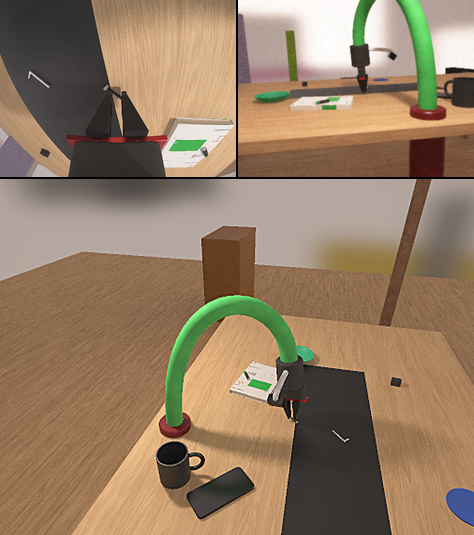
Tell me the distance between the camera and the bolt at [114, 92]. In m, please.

Close to 0.170 m.

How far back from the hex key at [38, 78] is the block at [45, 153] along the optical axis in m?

0.186 m behind.

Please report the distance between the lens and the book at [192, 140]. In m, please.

Roughly 0.193 m from the viewpoint.

